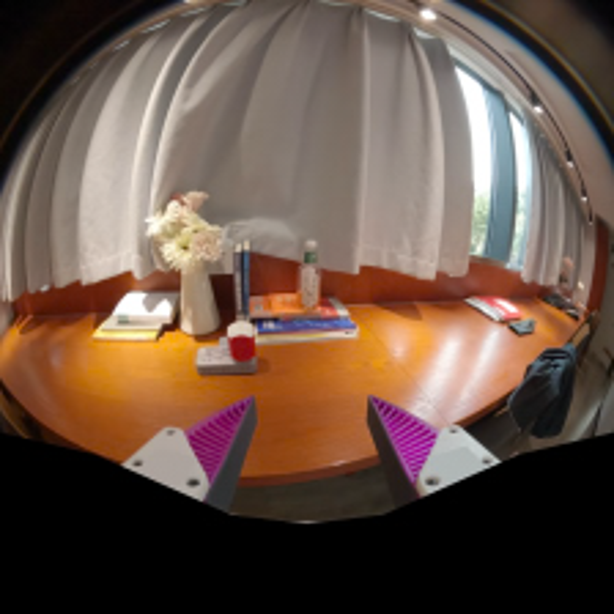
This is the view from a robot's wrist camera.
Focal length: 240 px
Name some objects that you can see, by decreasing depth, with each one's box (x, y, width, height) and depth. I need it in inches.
- book: [466, 296, 55, 25], 34.6 in
- book: [249, 293, 99, 28], 28.7 in
- book: [255, 318, 101, 16], 26.4 in
- clear plastic bottle: [299, 238, 22, 72], 26.2 in
- book: [110, 291, 68, 32], 24.9 in
- white vase: [181, 263, 38, 71], 24.3 in
- book: [99, 315, 63, 17], 22.9 in
- book: [93, 326, 69, 17], 22.4 in
- red cup: [228, 321, 27, 41], 18.5 in

